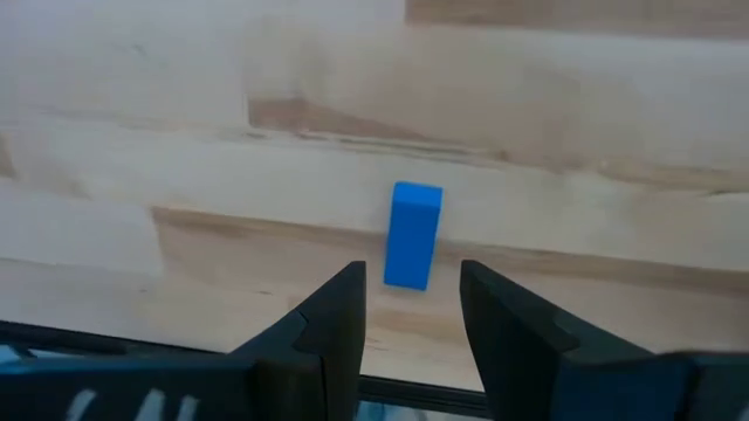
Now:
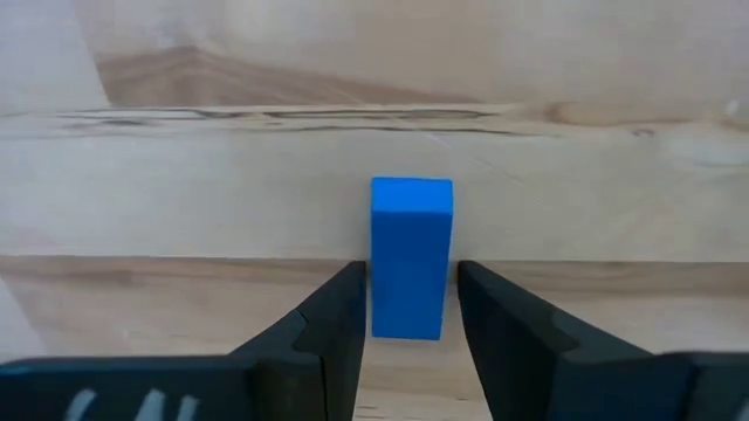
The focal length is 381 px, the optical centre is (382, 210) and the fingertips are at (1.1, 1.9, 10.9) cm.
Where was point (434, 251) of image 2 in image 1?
[427, 230]
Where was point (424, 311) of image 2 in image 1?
[417, 269]
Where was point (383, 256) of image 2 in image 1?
[396, 231]
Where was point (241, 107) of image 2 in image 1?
[324, 134]
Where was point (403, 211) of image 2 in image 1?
[411, 202]
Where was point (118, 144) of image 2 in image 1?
[249, 147]
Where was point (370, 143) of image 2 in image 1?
[396, 162]
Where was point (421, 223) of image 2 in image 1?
[422, 212]
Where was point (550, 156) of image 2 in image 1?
[501, 180]
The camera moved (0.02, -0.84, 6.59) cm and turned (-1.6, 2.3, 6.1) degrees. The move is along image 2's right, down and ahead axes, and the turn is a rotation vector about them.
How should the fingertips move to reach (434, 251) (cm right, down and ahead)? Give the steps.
Match in image 1: (427, 230)
Lens distortion: small
Corrected for the turn = (427, 230) rotated by (1.6, -2.3, -6.1) degrees = (413, 215)
Parallax in y = 215 − 251 = -36 px
Pixels from centre = 215 − 210 = 5 px
Depth = (focal length × move down − pixels from centre × move ahead) / parallax = (381 × (-0.84) − 5 × 6.59) / (-36) = (-320.04 − 32.95) / (-36) = -352.99 / (-36) = 9.8 cm
Right of the camera = (x − centre x) × depth / focal length = (434 − 382) × 9.8 / 381 = 1.3 cm
Down from the camera = (y − centre y) × depth / focal length = (251 − 210) × 9.8 / 381 = 1.1 cm
From the fingertips = (right, down, depth) − fingertips = (1.3, 1.1, 9.8) − (1.1, 1.9, 10.9) = (0.2, -0.8, -1.1) cm
Between the fingers? maybe
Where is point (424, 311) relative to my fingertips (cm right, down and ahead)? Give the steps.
Match in image 1: (417, 269)
Lens distortion: small
Corrected for the turn = (417, 269) rotated by (1.6, -2.3, -6.1) degrees = (407, 255)
Parallax in y = 255 − 311 = -56 px
Pixels from centre = 255 − 210 = 45 px
Depth = (focal length × move down − pixels from centre × move ahead) / parallax = (381 × (-0.84) − 45 × 6.59) / (-56) = (-320.04 − 296.55) / (-56) = -616.59 / (-56) = 11.0 cm
Right of the camera = (x − centre x) × depth / focal length = (424 − 382) × 11.0 / 381 = 1.2 cm
Down from the camera = (y − centre y) × depth / focal length = (311 − 210) × 11.0 / 381 = 2.9 cm
From the fingertips = (right, down, depth) − fingertips = (1.2, 2.9, 11.0) − (1.1, 1.9, 10.9) = (0.1, 1.0, 0.1) cm
Between the fingers? maybe
